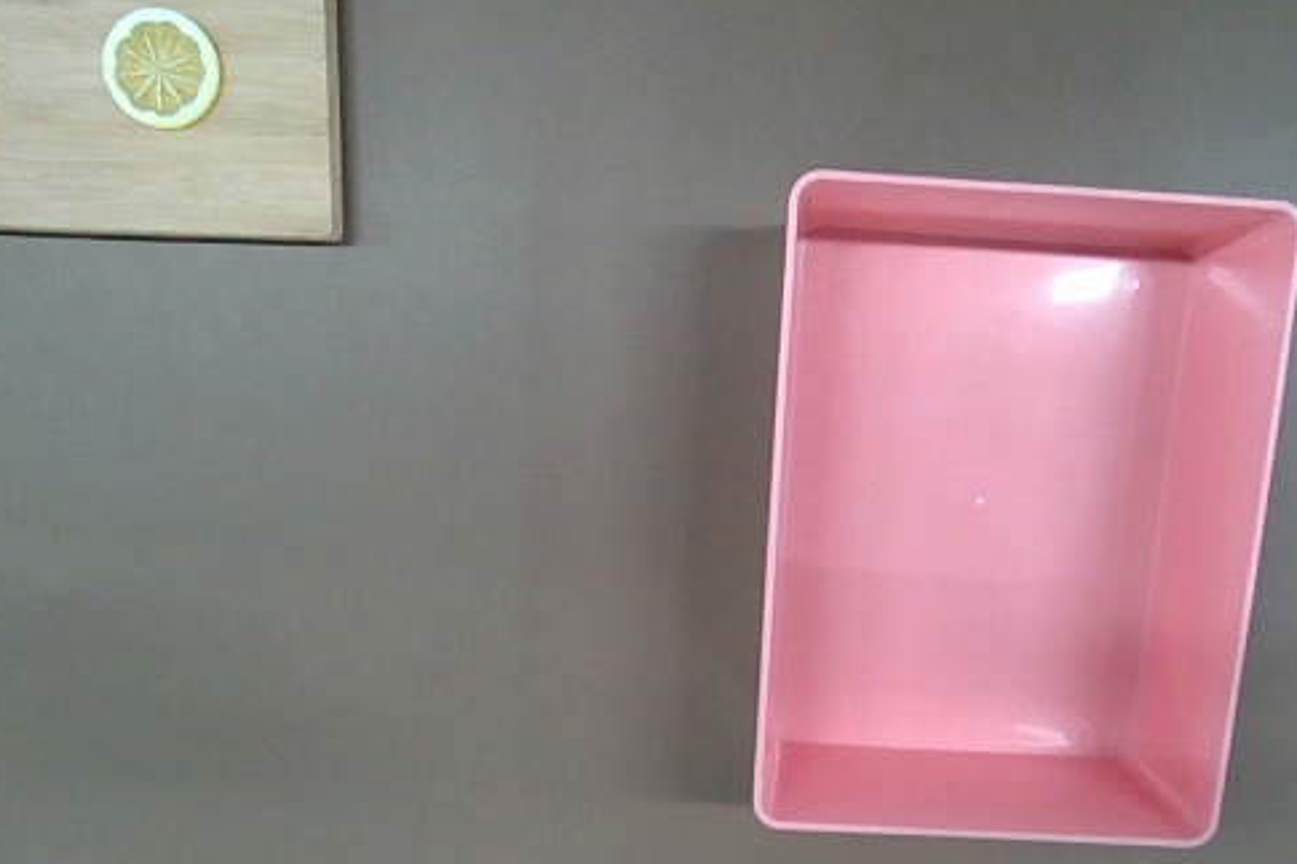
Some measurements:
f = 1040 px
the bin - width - 256 mm
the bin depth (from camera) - 566 mm
